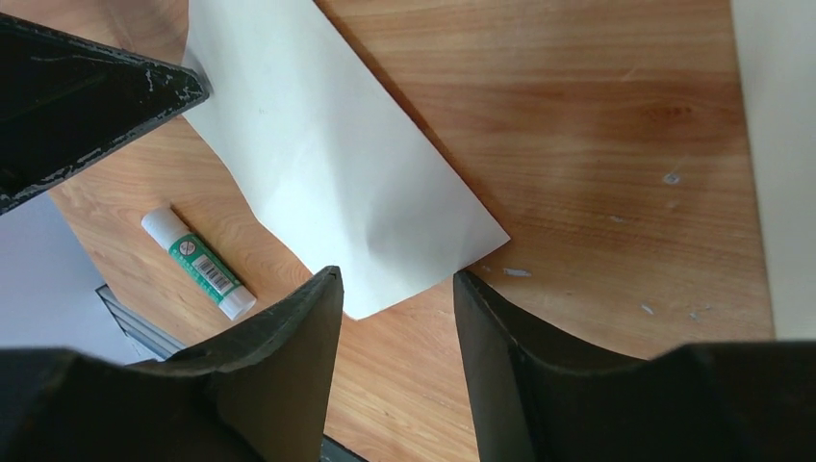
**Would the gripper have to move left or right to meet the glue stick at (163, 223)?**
Left

